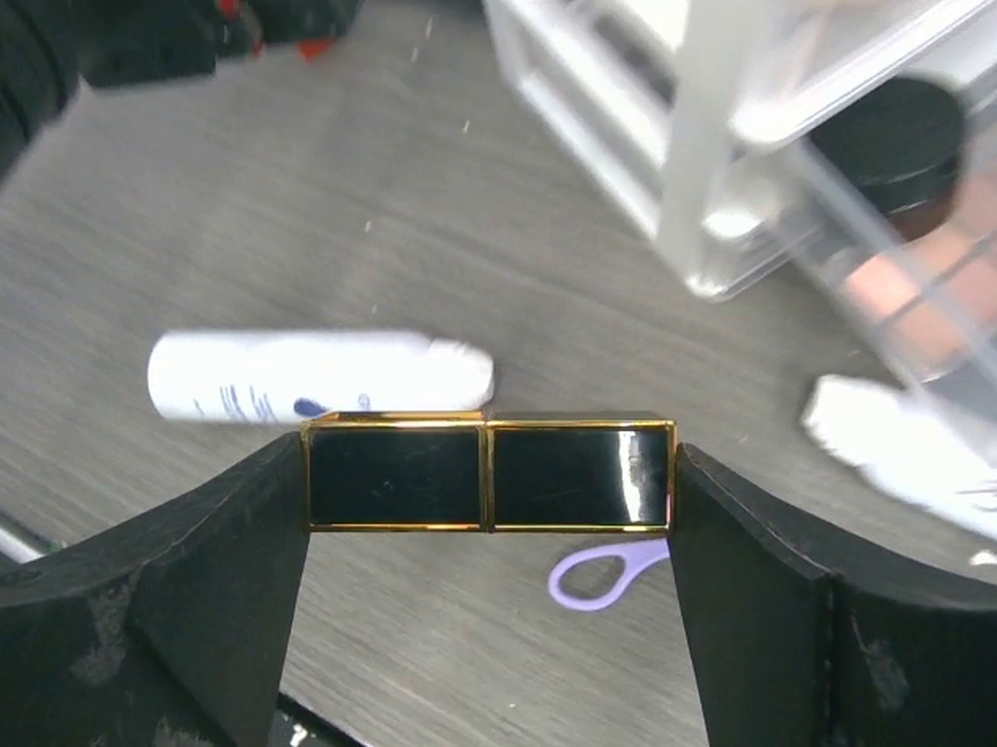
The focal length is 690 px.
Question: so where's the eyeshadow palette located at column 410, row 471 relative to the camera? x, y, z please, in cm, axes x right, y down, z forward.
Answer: [-1.8, 1.9, 13.5]

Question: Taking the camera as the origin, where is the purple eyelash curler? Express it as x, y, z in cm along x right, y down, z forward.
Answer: [6.0, 7.6, 29.3]

